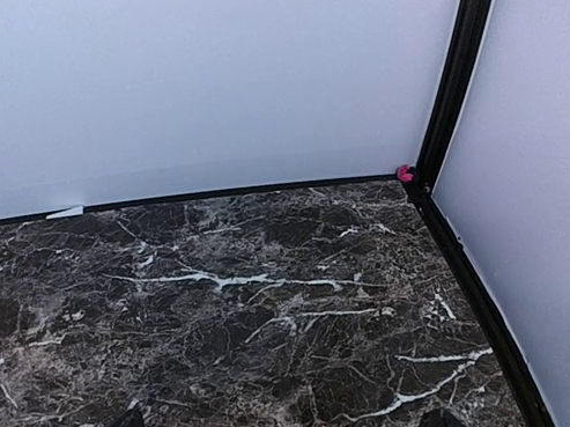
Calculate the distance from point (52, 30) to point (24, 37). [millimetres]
About 37 mm.
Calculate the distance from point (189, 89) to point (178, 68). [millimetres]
About 31 mm.
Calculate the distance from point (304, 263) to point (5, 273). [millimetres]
About 392 mm.
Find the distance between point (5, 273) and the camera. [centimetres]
About 43 cm.
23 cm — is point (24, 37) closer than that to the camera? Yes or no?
No.
